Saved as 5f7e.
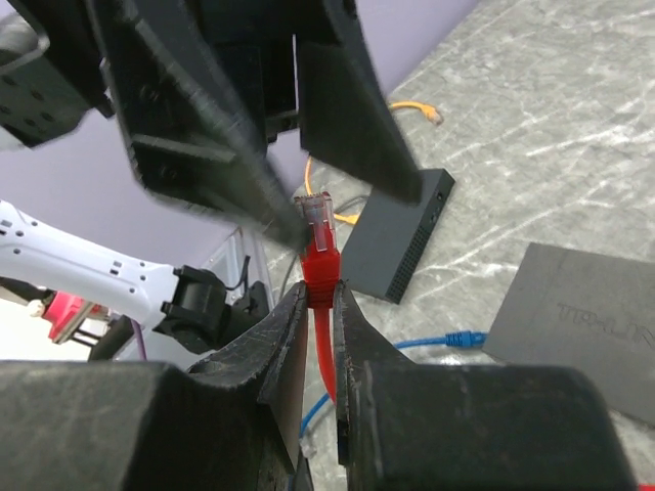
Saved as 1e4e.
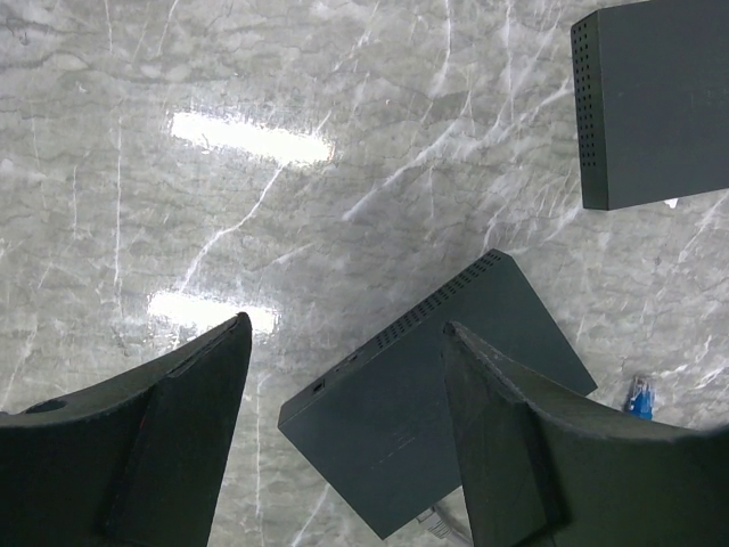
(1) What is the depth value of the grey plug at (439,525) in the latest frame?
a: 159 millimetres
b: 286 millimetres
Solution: b
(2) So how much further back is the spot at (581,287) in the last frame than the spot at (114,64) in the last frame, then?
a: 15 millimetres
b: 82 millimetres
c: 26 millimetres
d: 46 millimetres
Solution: d
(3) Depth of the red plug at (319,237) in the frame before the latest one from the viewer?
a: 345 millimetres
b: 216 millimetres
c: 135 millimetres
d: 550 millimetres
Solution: c
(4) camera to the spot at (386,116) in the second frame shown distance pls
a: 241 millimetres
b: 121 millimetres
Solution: a
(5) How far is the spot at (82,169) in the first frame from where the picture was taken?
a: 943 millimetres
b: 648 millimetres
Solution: b
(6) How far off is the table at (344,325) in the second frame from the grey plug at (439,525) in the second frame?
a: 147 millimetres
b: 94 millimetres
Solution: a
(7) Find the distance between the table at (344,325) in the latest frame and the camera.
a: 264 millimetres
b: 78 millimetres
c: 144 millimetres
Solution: a
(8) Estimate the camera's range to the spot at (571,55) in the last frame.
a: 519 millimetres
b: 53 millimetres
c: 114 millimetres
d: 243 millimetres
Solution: d
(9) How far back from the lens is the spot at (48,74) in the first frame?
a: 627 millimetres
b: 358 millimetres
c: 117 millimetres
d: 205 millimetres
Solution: d
